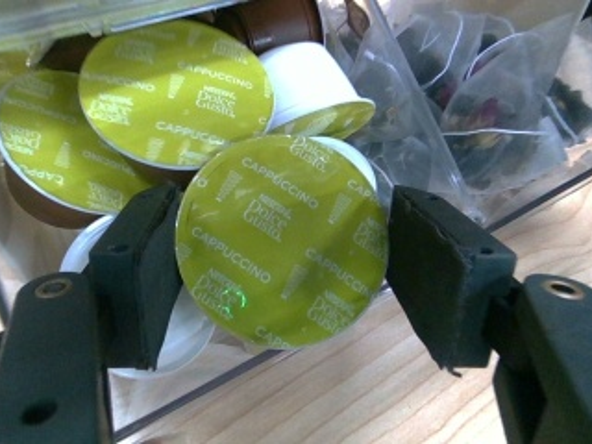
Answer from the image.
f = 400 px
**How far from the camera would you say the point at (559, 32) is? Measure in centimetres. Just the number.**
19.5

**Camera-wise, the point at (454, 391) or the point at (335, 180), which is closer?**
point at (335, 180)

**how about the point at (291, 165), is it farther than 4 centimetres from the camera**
Yes

